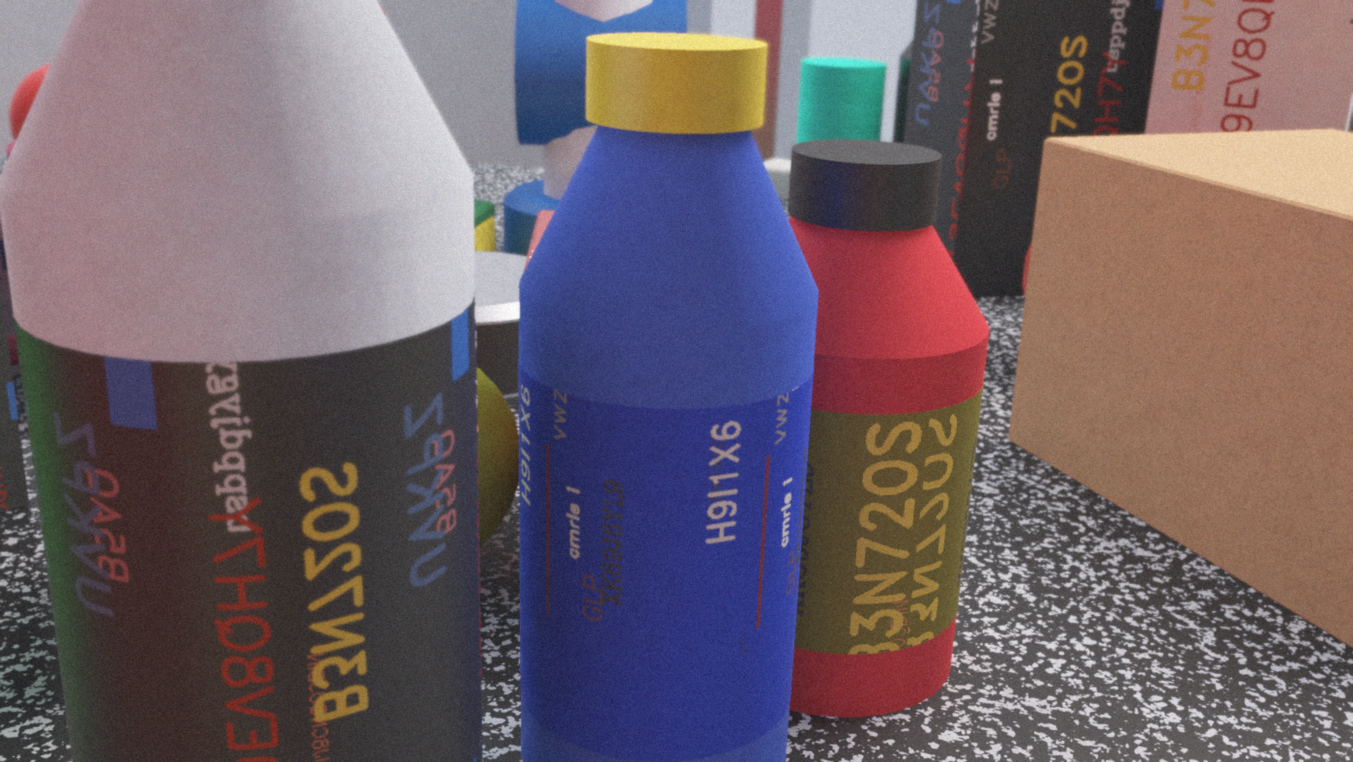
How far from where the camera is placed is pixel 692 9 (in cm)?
530.3

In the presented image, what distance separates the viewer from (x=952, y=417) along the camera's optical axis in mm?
265

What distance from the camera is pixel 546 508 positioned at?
0.761 ft

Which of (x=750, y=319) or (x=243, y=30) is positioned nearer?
(x=243, y=30)

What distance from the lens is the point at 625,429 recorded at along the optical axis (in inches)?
8.59

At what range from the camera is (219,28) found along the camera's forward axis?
0.162 m

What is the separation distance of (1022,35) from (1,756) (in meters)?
0.467

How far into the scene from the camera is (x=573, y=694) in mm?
238

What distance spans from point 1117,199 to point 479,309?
0.198m

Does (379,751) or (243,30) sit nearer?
(243,30)

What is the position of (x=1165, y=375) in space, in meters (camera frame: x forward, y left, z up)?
(0.363, -0.132, 0.001)

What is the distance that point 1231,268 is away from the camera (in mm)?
338

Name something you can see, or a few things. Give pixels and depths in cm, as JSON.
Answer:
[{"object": "bottle", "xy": [664, 422], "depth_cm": 21.7}]

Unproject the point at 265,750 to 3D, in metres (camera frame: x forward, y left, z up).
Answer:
(0.182, 0.056, -0.050)

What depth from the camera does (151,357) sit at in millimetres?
163

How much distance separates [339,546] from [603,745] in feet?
0.268

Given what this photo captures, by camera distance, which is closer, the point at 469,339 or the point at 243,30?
the point at 243,30

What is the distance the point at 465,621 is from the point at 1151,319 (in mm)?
237
